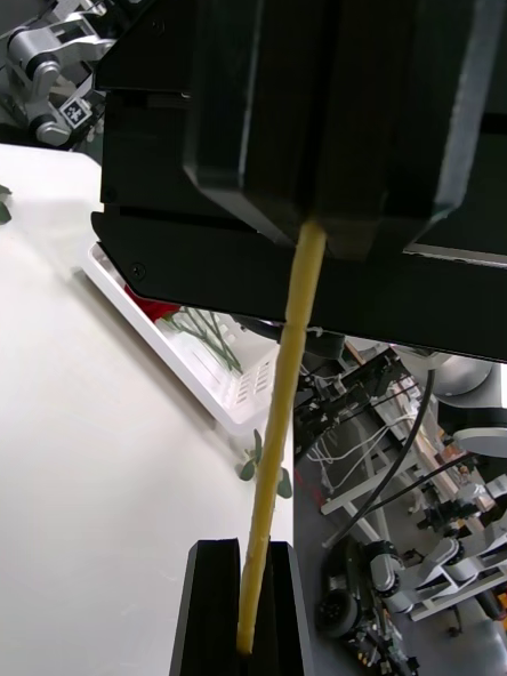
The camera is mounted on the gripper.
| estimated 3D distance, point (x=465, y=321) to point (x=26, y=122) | 2489 mm |
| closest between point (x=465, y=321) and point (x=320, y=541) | point (x=465, y=321) |
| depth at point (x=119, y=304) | 606 mm |
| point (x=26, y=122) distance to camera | 2065 mm |
